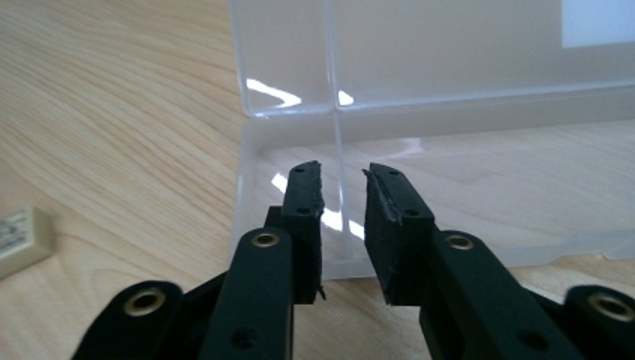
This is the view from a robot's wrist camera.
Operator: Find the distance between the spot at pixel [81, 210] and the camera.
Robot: 6.1 in
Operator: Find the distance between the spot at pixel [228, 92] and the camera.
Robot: 7.6 in
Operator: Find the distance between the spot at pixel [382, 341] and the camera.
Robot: 4.5 in
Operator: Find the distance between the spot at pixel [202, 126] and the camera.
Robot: 7.0 in
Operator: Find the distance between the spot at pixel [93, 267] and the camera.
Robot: 5.4 in
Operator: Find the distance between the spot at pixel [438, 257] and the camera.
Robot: 2.7 in
